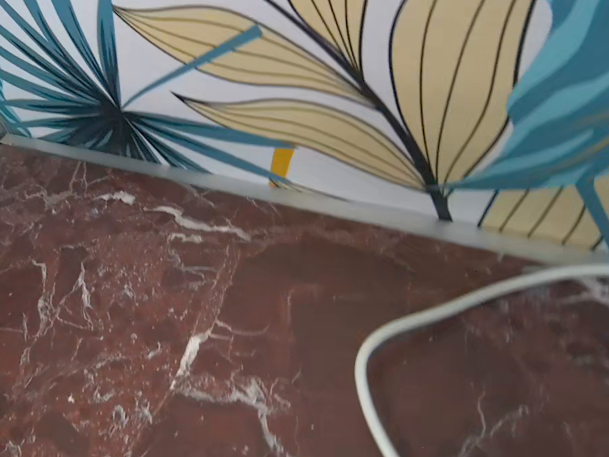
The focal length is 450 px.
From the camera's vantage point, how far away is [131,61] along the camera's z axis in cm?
44.3

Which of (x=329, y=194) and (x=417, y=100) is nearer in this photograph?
(x=417, y=100)

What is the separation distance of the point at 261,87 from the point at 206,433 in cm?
27.0

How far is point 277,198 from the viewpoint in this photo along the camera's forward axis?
457mm

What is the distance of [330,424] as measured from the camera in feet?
1.011

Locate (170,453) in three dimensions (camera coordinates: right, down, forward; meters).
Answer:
(-0.093, 0.146, 0.301)

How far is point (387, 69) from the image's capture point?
1.171 ft

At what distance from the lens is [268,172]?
0.476m

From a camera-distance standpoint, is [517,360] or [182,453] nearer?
[182,453]

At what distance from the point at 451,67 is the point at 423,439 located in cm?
22.6

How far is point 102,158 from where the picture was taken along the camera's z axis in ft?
1.819

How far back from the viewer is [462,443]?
0.297 meters

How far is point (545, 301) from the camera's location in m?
0.352

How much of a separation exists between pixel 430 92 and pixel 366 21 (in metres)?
0.066

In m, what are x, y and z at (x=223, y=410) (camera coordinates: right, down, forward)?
(-0.059, 0.121, 0.318)

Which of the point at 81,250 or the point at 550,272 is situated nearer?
the point at 550,272

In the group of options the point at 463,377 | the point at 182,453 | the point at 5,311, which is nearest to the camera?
the point at 182,453

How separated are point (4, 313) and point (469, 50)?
445 mm

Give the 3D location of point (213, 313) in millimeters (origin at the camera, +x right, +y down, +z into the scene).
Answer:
(-78, 66, 372)

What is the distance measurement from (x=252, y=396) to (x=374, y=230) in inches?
6.63

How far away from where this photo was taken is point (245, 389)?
32.7 centimetres

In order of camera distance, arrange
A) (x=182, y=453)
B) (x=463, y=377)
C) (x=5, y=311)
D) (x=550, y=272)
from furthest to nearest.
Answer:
1. (x=5, y=311)
2. (x=550, y=272)
3. (x=463, y=377)
4. (x=182, y=453)
